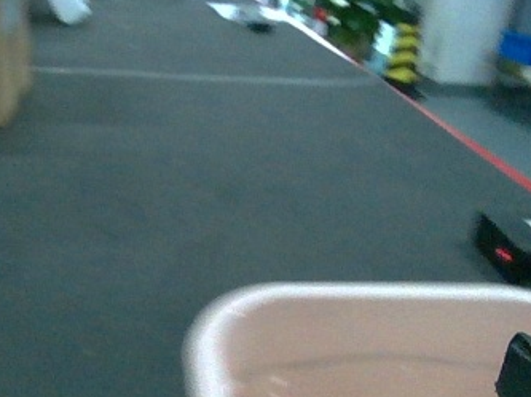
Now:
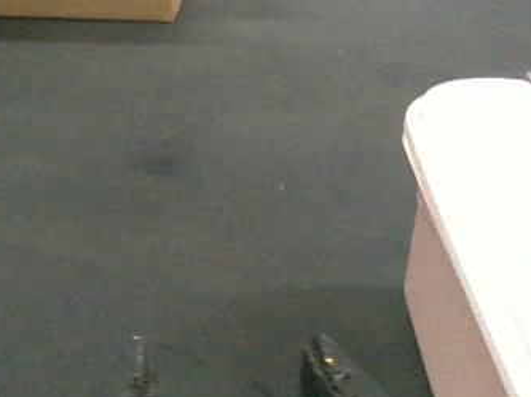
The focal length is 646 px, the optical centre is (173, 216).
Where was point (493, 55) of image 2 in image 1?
[335, 167]
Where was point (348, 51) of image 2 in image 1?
[188, 164]
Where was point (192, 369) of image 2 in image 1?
out of view
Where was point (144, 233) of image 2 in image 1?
out of view
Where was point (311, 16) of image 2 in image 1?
[154, 121]
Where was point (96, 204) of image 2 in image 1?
out of view
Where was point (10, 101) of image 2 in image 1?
out of view
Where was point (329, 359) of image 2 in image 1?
on the gripper
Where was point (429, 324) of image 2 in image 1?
out of view
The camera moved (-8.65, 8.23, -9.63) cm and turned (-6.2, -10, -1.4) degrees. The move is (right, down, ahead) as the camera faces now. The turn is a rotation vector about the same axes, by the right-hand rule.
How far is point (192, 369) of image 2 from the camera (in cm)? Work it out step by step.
In image 1: out of view, so can't triangulate
Estimated depth ≈ 43.8 cm
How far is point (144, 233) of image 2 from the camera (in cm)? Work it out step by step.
In image 1: out of view, so can't triangulate
Estimated depth ≈ 57.6 cm
